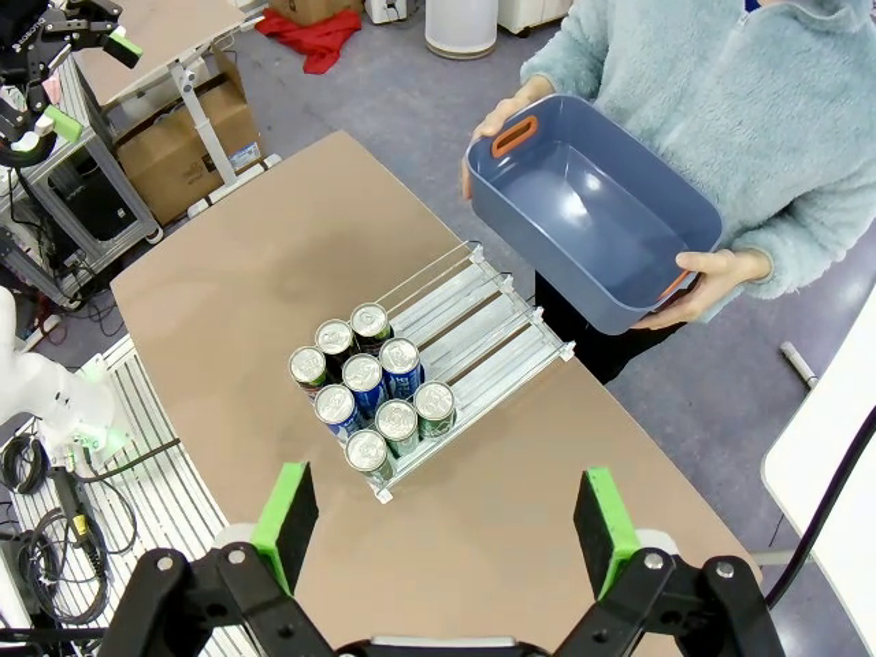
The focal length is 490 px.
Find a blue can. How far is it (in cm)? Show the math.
Pixel: (400, 356)
Edges: (386, 373), (420, 362)
Size in the image = √((420 - 386)² + (373 - 362)²) = 36 px
Actual size ≈ 4.6 cm
Depth = focal length × actual size / size in the image = 490 × 4.6 / 36 = 62.6 cm
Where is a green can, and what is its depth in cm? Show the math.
Pixel: (433, 400)
Edges: (418, 413), (454, 406)
Size in the image = √((454 - 418)² + (413 - 406)²) = 37 px
Actual size ≈ 4.6 cm
Depth = focal length × actual size / size in the image = 490 × 4.6 / 37 = 60.9 cm
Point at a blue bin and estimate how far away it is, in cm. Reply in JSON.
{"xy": [597, 212], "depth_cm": 62.4}
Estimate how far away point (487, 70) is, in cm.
232.7
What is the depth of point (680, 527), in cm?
66.1
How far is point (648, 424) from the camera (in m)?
1.651
